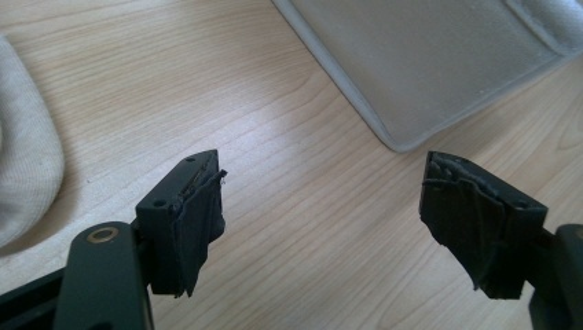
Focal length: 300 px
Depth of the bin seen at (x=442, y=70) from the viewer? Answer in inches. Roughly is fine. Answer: Looks like 5 inches.
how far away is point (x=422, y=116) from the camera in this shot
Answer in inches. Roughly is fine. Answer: Around 6 inches.
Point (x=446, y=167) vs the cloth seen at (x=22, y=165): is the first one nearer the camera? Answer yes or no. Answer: Yes.
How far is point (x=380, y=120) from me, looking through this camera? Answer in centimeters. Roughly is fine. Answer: Point (x=380, y=120) sits about 17 centimeters away.
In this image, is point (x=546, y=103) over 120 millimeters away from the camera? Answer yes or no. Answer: Yes.
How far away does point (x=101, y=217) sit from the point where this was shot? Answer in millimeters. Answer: 128 millimeters.
